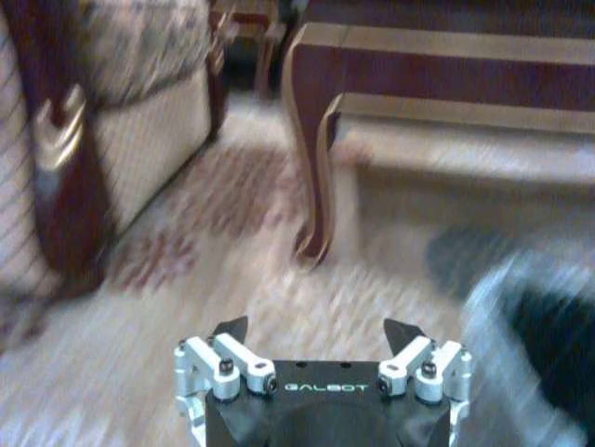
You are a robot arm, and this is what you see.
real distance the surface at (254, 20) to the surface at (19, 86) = 134.6 cm
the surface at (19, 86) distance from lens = 48.1 cm
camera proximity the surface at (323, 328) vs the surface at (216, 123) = the surface at (323, 328)
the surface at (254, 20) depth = 163.7 cm
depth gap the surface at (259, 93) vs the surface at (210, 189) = 82.4 cm
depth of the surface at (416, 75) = 56.2 cm
